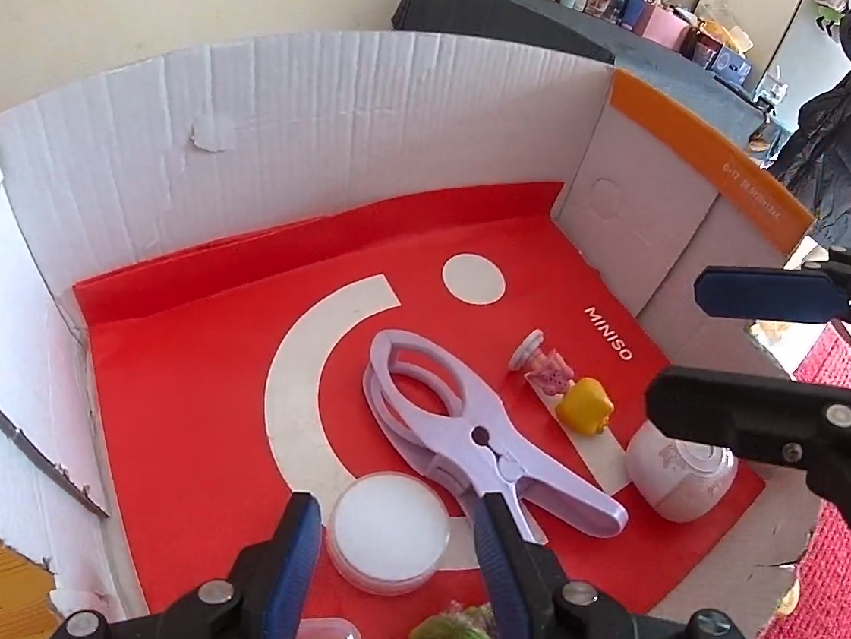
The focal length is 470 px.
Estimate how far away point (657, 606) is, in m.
0.142
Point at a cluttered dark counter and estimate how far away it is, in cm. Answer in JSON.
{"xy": [548, 24], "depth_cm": 61.2}
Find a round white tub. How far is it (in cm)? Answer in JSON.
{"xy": [390, 533], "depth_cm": 13.9}
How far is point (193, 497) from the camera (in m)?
0.146
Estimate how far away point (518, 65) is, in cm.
16.8
